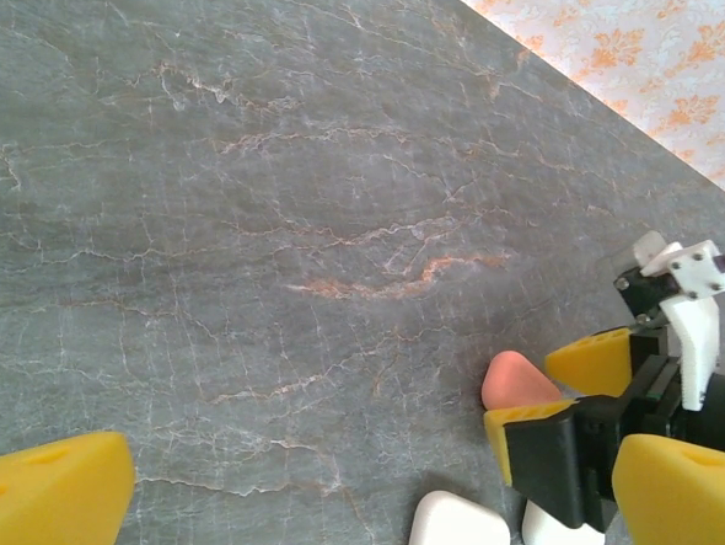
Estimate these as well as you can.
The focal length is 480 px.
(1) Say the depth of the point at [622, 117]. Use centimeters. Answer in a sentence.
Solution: The camera is separated from the point at [622, 117] by 53.9 cm.
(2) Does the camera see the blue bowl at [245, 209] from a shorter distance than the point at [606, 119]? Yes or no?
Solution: I don't see any blue bowl in this image.
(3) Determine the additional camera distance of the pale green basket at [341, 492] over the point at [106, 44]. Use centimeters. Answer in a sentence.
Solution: This image doesn't seem to have a pale green basket in it.
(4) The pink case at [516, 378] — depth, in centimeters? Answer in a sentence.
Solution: The depth of the pink case at [516, 378] is 29.8 cm.
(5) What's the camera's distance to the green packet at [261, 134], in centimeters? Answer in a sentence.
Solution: I don't see the green packet anywhere in the frame.
